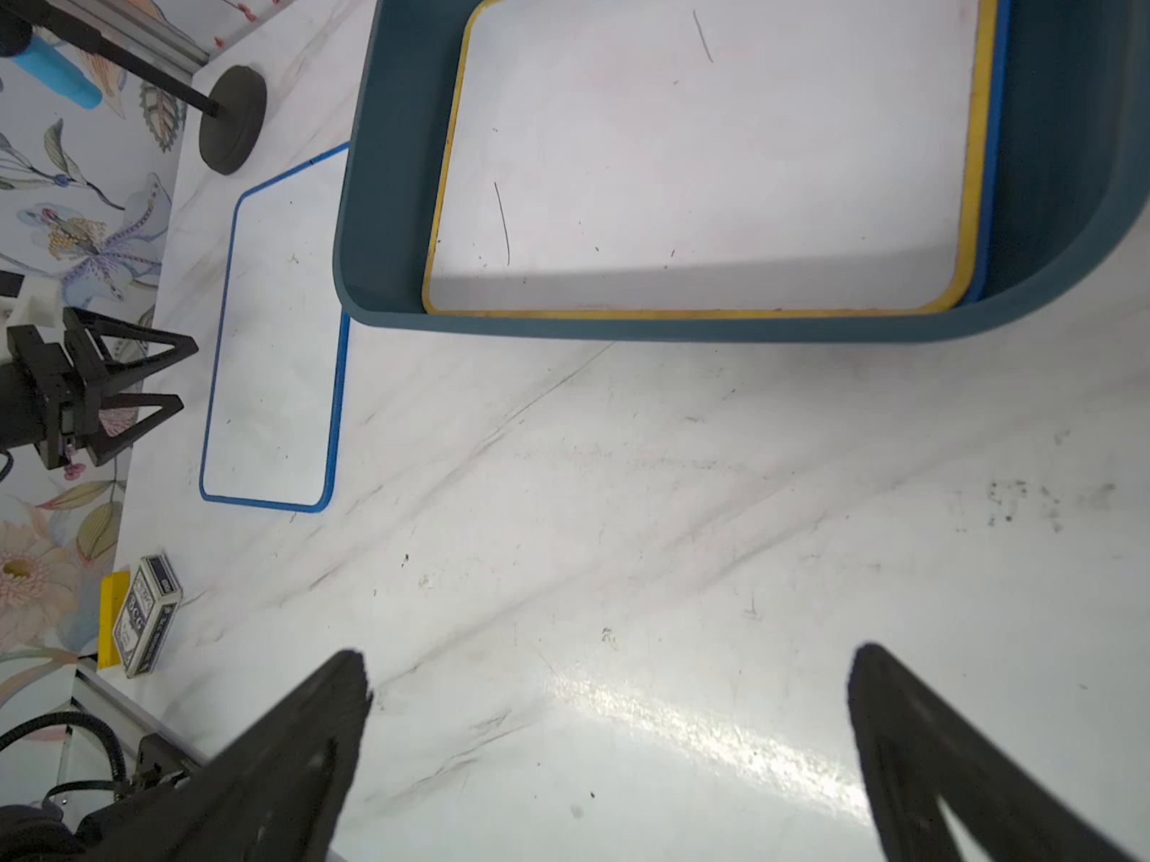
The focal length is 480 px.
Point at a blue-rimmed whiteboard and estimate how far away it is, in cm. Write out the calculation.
Location: (283, 321)
Opposite edges: (264, 506), (298, 165)
Size in the image = √((298 − 264)² + (506 − 165)²) = 343 px
Actual size ≈ 31.5 cm
Distance from the camera = focal length × actual size ÷ size in the image = 480 × 31.5 ÷ 343 = 44.1 cm
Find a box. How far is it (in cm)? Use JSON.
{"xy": [154, 594], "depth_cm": 48.2}
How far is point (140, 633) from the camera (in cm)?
48.0
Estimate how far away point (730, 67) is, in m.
0.259
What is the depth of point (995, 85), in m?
0.195
